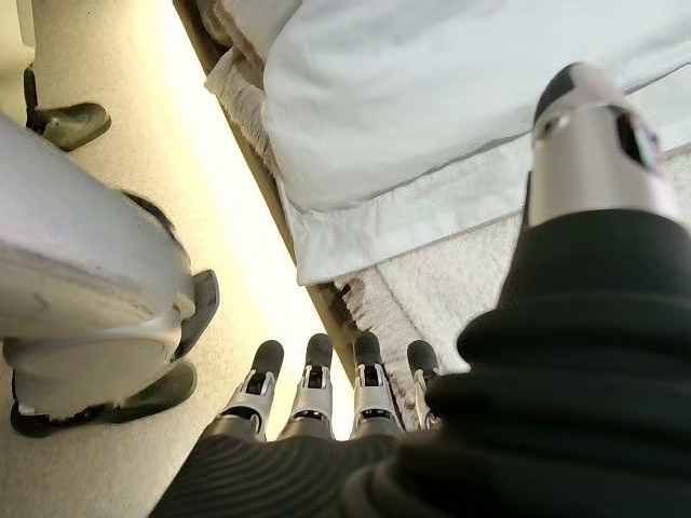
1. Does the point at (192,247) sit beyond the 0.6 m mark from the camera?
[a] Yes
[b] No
b
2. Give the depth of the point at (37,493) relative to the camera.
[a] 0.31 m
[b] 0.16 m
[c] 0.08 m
a
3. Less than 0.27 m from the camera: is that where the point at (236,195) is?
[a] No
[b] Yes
a
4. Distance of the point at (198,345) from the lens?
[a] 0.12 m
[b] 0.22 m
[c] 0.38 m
c
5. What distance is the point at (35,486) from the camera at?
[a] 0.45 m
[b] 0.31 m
b
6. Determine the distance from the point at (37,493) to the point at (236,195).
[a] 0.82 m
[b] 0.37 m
b
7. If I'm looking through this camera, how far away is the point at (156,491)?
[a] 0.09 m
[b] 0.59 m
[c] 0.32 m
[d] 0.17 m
c
